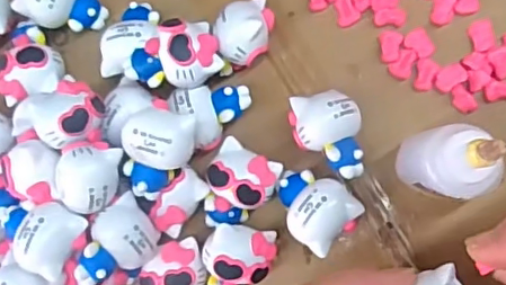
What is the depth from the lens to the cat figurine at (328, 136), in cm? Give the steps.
Edges: (342, 93), (343, 180)
Real span across the line of sight ≈ 3.3 cm
Span in pixels = √((343 - 342)² + (180 - 93)²) = 87 px
Focal length ≈ 640 px
Distance = focal length · real span / span in pixels = 640 · 3.3 / 87 = 24.3 cm
